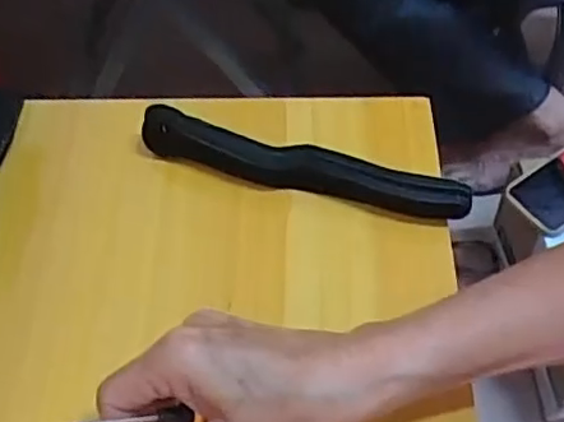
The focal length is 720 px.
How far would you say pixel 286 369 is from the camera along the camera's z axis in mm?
290

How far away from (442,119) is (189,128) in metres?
0.588

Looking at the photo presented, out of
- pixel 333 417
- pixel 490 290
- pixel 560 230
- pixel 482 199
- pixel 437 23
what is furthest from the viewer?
pixel 482 199

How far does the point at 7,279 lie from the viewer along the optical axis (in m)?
0.446

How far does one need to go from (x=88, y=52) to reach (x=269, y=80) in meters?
0.324

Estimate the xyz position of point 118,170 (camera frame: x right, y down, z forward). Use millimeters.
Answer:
(-103, -26, 470)

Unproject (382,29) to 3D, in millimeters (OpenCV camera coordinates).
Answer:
(126, -227, 912)

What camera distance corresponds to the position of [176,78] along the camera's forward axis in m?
0.953

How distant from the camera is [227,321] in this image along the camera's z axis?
312 mm

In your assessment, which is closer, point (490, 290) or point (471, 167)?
point (490, 290)

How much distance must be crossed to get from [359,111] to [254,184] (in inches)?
3.56

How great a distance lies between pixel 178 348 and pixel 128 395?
3.1 cm

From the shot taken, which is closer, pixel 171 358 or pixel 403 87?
pixel 171 358

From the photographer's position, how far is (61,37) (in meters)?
1.126

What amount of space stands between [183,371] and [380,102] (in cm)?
24.8

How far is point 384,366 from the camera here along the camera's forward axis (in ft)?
0.946

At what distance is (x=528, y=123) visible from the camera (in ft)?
3.099

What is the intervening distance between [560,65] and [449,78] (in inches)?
5.71

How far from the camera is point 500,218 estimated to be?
3.089 feet

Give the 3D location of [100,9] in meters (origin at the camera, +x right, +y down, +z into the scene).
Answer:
(-0.269, -0.300, 1.116)

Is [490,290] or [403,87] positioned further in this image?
[403,87]

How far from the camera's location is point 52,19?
1107mm

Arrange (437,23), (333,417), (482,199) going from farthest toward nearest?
(482,199)
(437,23)
(333,417)
